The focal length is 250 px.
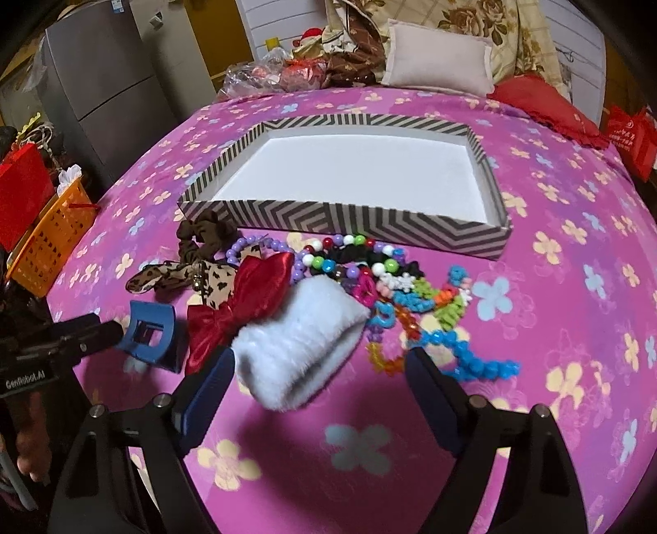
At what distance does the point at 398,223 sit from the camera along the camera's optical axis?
0.582 feet

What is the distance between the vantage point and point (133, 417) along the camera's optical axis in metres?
0.060

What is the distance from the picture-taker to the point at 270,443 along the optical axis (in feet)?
0.424

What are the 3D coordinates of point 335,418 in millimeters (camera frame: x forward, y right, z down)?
(133, 11, 81)

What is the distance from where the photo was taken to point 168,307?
16.6 cm

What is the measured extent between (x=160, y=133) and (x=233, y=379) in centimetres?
152.8

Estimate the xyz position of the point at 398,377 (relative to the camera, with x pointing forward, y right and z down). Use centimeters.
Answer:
(14.0, 4.9, 5.8)

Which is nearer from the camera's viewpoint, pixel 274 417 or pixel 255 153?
pixel 274 417

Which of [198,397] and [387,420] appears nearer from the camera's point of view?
[198,397]

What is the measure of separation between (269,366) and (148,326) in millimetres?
144

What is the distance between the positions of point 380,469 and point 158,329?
205mm

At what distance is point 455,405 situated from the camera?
0.221ft

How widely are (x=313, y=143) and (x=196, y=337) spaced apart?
1.017 ft

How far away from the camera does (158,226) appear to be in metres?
0.301

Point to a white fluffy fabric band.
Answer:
(304,345)

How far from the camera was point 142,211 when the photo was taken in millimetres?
351

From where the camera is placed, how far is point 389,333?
158mm

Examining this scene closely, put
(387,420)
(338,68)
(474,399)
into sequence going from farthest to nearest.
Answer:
1. (338,68)
2. (387,420)
3. (474,399)
